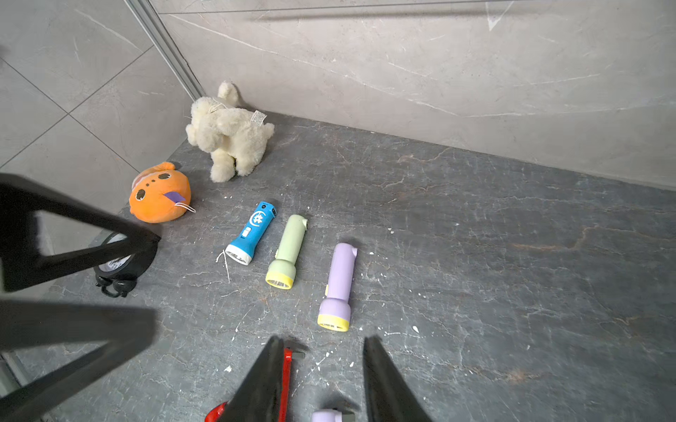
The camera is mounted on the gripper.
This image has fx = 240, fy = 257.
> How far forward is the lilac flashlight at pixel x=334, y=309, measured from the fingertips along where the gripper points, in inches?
6.9 in.
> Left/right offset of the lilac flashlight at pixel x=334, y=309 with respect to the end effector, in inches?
Right: 0.4 in.
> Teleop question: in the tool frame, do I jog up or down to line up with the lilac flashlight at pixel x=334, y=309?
Down.
